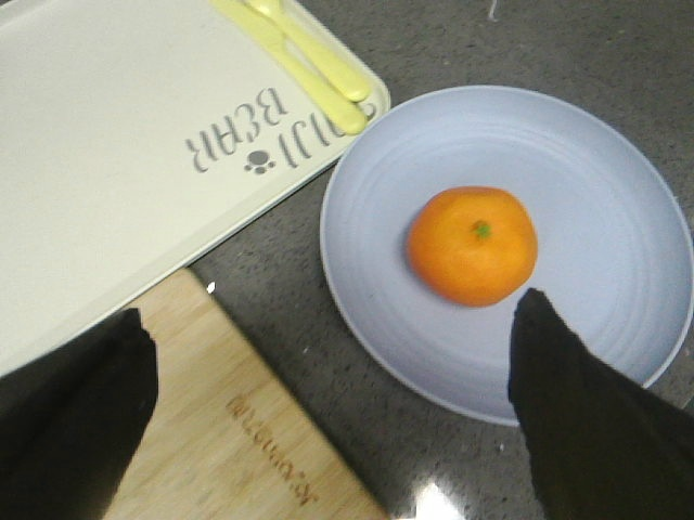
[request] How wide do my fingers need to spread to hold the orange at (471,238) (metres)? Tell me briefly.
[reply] Measured across, the orange at (471,238) comes to 0.069 metres.
